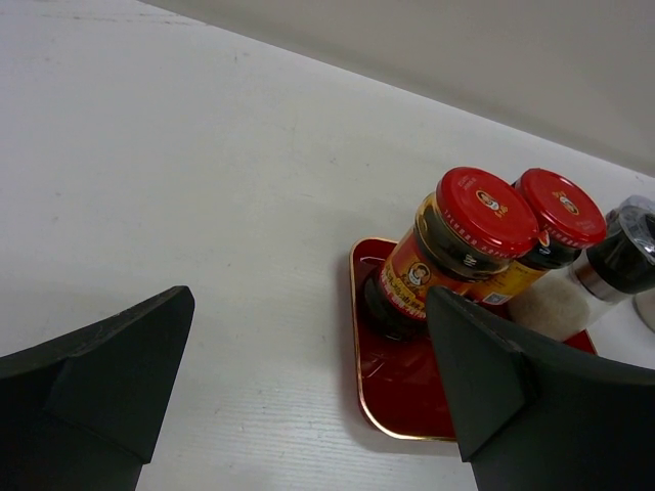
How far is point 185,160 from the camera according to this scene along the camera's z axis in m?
0.368

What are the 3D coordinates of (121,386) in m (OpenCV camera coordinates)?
(-0.049, 0.033, 0.097)

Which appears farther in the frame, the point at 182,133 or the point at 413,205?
the point at 413,205

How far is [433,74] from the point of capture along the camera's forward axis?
23.74 inches

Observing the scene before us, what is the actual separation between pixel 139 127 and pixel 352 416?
12.51 inches

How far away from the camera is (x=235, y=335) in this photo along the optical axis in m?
0.283

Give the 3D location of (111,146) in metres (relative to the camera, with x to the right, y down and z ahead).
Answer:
(-0.184, -0.092, 0.350)

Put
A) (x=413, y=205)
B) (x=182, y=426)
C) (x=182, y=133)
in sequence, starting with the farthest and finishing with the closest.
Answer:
(x=413, y=205) > (x=182, y=133) > (x=182, y=426)

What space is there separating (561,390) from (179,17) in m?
0.598

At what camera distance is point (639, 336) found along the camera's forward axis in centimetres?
42.6

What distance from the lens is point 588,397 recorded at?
6.0 centimetres

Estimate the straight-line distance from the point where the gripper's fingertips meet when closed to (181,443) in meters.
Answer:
0.148

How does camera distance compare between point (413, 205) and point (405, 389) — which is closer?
point (405, 389)

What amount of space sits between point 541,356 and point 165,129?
387 millimetres

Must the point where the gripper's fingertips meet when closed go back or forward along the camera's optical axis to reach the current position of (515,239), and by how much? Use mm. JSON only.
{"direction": "forward", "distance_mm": 70}

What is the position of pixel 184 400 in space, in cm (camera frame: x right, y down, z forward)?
(-8.4, 9.3, 24.7)

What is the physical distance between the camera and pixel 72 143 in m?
0.338

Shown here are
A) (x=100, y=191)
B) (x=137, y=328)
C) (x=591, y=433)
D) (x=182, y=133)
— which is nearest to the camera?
(x=591, y=433)

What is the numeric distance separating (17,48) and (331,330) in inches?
16.07

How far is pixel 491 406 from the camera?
0.094m

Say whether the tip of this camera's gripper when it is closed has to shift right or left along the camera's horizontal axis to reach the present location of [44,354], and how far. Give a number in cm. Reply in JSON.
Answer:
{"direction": "left", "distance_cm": 5.3}

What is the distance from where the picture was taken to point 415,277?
259 millimetres

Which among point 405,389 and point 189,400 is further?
point 405,389

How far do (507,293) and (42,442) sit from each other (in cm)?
30.1

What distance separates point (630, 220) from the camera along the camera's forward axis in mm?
283

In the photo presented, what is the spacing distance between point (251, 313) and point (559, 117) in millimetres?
626

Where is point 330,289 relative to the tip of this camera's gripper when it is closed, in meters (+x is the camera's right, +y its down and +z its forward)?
(0.013, 0.016, 0.183)
